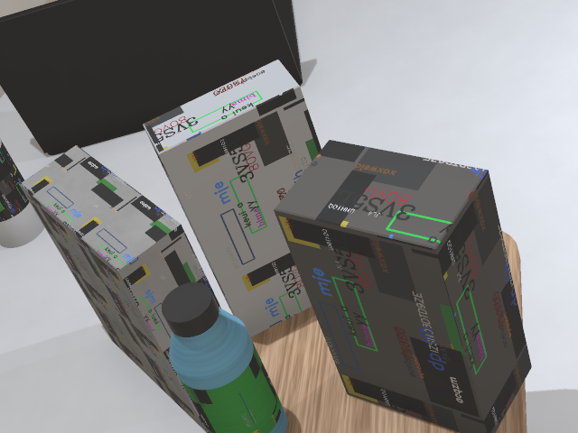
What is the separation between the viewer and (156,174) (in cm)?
127.1

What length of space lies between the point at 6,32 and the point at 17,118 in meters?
0.246

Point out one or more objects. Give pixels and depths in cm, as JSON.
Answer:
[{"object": "laptop", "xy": [132, 60], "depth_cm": 125.8}, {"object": "bottle", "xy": [219, 364], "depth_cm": 63.8}]

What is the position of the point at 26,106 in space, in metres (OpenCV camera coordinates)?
(-0.301, -0.126, 1.292)

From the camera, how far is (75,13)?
1200 millimetres

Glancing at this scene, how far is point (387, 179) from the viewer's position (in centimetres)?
59.4

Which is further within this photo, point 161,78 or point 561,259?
point 161,78

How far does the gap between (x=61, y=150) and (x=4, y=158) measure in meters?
0.163

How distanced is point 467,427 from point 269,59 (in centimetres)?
70.3

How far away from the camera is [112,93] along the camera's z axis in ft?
4.234

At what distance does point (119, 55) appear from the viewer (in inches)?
49.21

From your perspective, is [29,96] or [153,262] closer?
[153,262]

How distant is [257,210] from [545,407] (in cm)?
33.3

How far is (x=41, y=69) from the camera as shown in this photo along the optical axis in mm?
1253

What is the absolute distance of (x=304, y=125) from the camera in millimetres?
685

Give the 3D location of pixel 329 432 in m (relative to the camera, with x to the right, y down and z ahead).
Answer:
(0.025, 0.133, 0.692)

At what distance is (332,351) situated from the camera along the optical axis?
679 mm

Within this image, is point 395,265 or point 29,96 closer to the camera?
point 395,265
